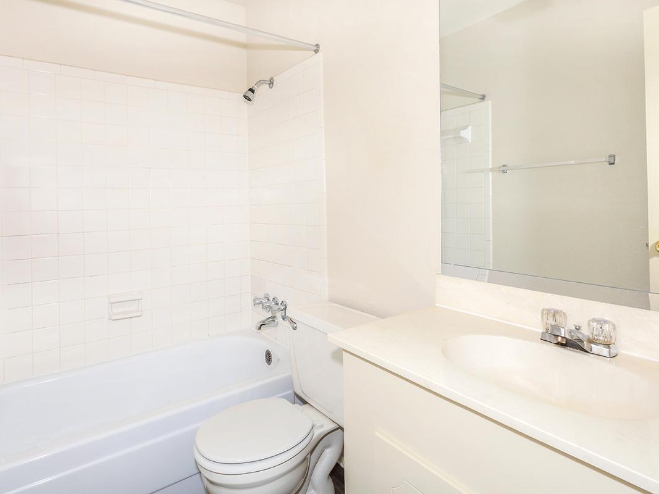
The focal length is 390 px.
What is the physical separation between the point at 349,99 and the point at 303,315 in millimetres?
965

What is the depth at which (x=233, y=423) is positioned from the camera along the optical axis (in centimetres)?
142

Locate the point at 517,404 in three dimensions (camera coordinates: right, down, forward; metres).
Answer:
(0.34, 0.28, 0.68)

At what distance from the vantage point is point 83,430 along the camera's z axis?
1.98 m

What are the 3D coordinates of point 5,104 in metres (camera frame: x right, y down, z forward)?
(-1.59, -0.70, 1.96)

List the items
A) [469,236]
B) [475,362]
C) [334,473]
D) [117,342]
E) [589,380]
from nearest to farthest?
[589,380] < [475,362] < [469,236] < [334,473] < [117,342]

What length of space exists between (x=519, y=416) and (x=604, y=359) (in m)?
0.39

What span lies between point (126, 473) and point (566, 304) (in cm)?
163

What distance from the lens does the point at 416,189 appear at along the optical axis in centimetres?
144

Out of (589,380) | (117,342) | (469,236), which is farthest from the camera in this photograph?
(117,342)

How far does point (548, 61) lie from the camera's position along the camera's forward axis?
1.08m

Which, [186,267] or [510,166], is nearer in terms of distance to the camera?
[510,166]

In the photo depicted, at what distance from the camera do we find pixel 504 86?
121 centimetres

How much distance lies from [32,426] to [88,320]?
1.77ft

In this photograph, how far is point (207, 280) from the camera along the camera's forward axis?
8.39ft

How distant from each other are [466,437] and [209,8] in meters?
2.77

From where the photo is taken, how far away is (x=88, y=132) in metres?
2.16

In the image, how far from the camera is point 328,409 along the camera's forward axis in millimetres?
1549

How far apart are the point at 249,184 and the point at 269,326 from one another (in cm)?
97

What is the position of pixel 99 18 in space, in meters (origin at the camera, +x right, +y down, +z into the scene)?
(-1.26, -1.25, 2.17)

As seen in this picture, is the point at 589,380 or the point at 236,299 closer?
the point at 589,380

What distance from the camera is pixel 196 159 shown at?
8.17ft

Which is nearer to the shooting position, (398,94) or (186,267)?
(398,94)
